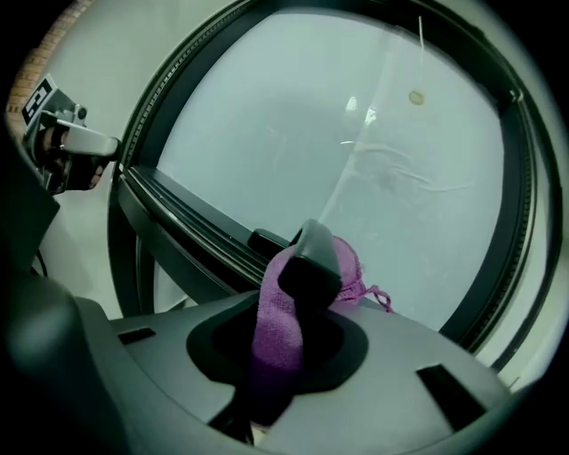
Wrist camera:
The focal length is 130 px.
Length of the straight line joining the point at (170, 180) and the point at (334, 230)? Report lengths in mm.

334 millimetres

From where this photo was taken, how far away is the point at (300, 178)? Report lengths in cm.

18.3 centimetres

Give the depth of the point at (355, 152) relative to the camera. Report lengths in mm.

162 millimetres

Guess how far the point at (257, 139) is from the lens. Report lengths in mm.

189 millimetres

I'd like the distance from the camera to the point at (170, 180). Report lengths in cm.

22.7 centimetres

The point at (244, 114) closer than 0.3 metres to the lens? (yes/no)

yes

